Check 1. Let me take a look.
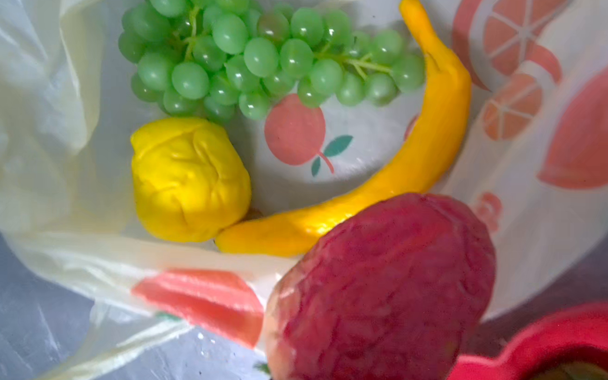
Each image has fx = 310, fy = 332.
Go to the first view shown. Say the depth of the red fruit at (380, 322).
7 cm
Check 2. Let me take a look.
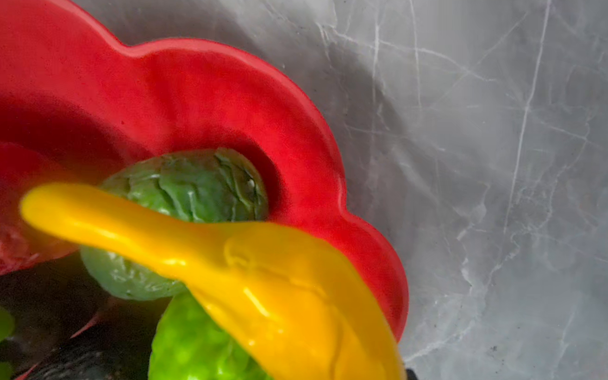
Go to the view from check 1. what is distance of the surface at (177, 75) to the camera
18 cm
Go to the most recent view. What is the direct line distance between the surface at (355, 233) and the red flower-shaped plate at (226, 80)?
7 cm
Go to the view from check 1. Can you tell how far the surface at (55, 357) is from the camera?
31 cm
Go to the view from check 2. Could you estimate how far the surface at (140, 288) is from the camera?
12 cm
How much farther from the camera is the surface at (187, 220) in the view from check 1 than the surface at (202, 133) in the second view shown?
3 cm
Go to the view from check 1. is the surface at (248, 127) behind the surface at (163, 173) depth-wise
Yes
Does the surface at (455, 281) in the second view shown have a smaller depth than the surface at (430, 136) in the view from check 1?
No
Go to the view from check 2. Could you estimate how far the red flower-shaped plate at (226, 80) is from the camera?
12 cm
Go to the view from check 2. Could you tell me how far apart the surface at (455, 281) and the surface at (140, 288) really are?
18 cm
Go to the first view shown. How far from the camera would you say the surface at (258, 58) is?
17 cm
